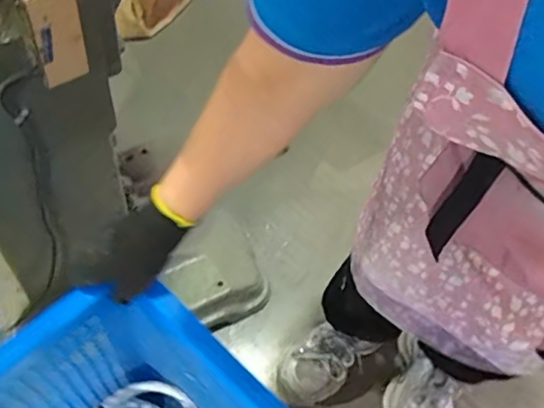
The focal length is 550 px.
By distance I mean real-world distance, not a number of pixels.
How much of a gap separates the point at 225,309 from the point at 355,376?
0.314 meters

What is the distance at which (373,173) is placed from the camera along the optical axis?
1.534m

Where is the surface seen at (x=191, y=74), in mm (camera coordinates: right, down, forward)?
(-290, -459, 1935)

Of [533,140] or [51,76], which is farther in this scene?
[51,76]

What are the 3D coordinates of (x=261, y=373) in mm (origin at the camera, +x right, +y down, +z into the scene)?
(-25, 365, 1190)

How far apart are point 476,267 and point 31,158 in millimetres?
552

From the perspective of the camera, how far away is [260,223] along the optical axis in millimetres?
1361

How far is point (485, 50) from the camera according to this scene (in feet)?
0.881

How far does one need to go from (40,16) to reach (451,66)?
346mm

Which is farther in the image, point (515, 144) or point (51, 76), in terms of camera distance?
point (51, 76)

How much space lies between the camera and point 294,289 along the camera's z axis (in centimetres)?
125.5

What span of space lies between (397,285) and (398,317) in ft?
0.311

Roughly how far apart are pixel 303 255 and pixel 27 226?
2.297ft

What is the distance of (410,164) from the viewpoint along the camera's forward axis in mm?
648

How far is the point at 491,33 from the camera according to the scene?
0.260m

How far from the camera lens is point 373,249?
777 millimetres

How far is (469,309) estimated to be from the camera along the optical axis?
70.3 centimetres

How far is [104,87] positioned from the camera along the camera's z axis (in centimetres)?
65.5

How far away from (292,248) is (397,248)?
0.619 m

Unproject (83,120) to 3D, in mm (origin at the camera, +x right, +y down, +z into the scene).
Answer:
(-239, -105, 669)
